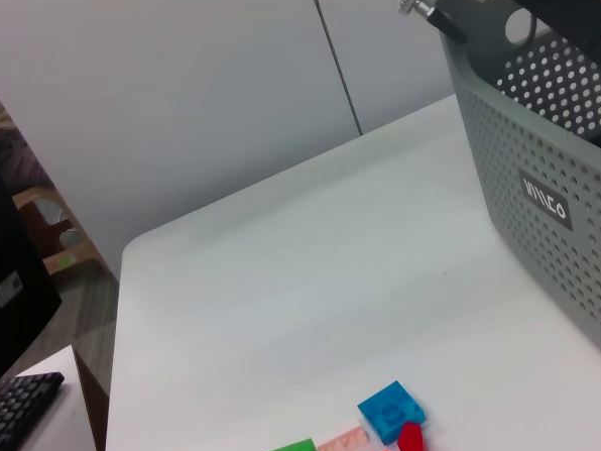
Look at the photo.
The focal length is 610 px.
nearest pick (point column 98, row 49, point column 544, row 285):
Point column 544, row 285
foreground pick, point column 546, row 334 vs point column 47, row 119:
Point column 546, row 334
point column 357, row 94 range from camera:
80.0 centimetres
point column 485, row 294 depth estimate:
45.3 centimetres
